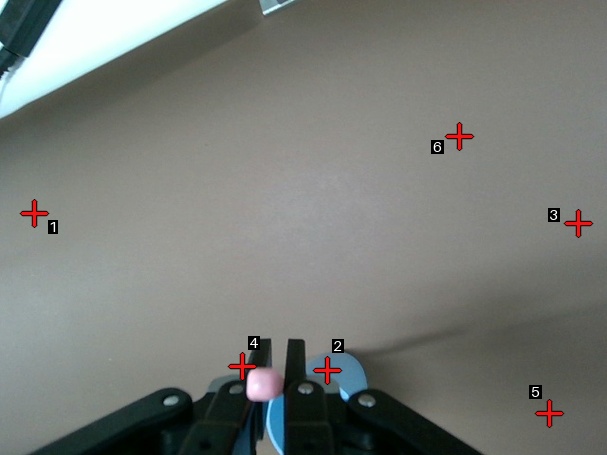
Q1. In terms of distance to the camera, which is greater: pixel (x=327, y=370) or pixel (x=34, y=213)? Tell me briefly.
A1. pixel (x=34, y=213)

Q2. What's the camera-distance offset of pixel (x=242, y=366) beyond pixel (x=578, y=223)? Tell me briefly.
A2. Something like 10 centimetres.

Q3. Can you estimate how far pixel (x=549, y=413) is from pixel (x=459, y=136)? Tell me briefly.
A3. Close to 26 centimetres.

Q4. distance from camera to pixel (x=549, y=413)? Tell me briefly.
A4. Its depth is about 32 centimetres.

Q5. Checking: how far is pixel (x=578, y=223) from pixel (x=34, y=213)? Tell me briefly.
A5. They're about 65 centimetres apart.

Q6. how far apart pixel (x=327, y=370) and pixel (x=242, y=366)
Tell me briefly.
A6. Around 13 centimetres.

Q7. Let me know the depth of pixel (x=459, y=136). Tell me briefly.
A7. 35 centimetres from the camera.

